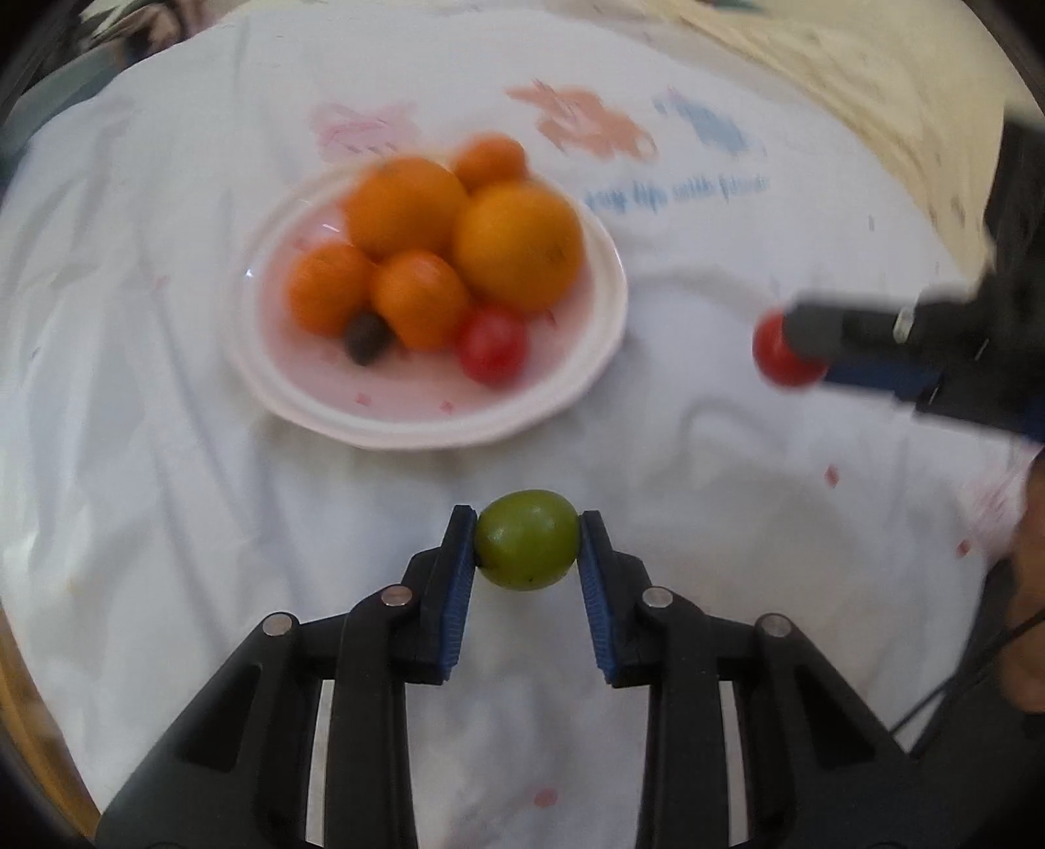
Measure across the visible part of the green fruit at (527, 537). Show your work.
Real size ≈ 3.0 cm
Edges: (527, 490), (527, 590)
Size in pixels = 590 - 490 = 100 px
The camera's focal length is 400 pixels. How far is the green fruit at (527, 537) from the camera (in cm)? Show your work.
Depth = focal length · real size / size in pixels = 400 · 3.0 / 100 = 12.0 cm
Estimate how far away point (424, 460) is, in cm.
15.8
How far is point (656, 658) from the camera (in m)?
0.064
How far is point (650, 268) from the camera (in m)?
0.211
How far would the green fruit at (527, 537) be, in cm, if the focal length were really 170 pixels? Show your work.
Depth = focal length · real size / size in pixels = 170 · 3.0 / 100 = 5.1 cm
